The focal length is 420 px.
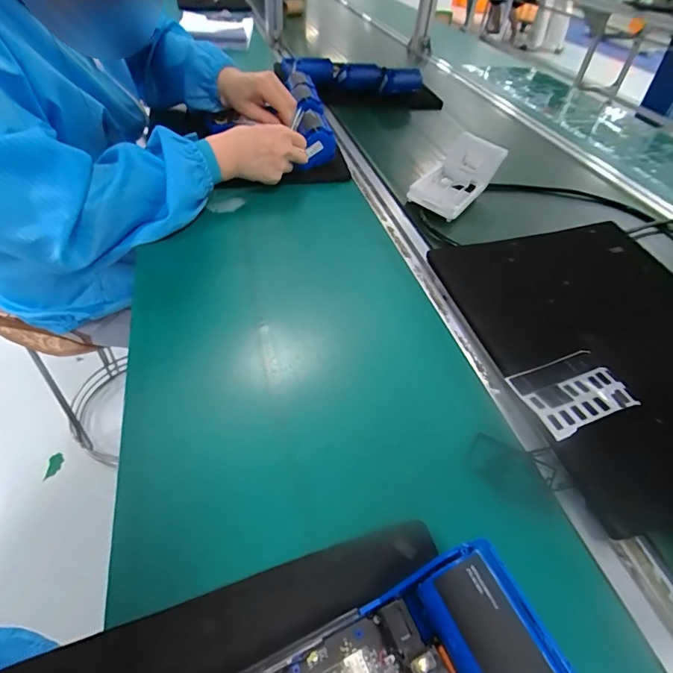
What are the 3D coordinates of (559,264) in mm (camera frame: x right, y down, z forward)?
(249, -80, 463)

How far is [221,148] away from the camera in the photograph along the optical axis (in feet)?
1.764

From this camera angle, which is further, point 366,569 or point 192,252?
point 192,252

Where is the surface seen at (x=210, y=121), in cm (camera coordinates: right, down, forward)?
(-21.6, -36.6, 71.1)

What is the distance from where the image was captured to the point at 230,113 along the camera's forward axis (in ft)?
2.269

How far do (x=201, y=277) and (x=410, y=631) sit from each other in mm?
404

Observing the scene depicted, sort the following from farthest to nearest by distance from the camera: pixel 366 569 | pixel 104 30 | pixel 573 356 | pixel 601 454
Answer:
pixel 104 30 > pixel 573 356 > pixel 601 454 > pixel 366 569

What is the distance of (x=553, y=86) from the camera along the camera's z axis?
109.7 centimetres

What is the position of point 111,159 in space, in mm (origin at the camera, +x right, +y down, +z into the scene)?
(-254, -200, 469)

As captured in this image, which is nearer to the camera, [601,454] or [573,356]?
[601,454]

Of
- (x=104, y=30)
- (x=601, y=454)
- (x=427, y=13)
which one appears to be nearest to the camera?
(x=601, y=454)

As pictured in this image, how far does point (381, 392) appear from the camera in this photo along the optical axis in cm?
44.1

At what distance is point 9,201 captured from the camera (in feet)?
1.326

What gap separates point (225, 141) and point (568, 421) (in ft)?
1.628

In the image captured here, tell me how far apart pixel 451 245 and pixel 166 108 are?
1.967ft

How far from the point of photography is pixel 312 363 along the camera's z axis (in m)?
0.483

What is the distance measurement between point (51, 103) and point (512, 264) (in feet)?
1.769

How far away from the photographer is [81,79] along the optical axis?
19.35 inches

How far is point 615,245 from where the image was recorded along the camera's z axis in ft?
1.589

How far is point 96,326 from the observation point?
0.659 meters

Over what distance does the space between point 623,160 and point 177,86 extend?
81.7 centimetres

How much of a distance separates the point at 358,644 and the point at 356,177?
1.869 ft

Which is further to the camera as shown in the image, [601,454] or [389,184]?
[389,184]
